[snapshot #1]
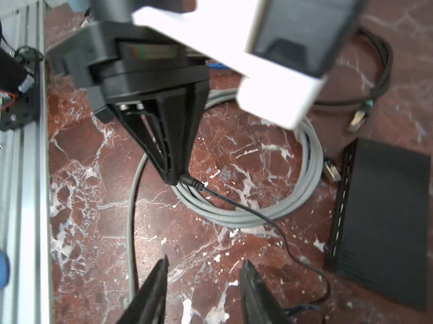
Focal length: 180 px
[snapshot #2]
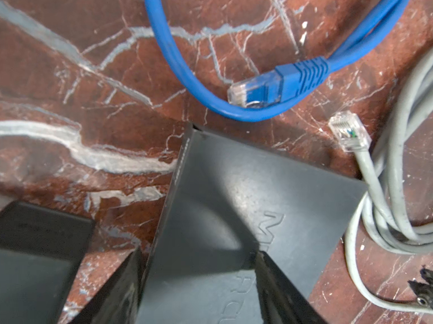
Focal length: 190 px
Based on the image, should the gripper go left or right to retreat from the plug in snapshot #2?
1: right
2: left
2
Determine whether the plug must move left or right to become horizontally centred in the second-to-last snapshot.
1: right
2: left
2
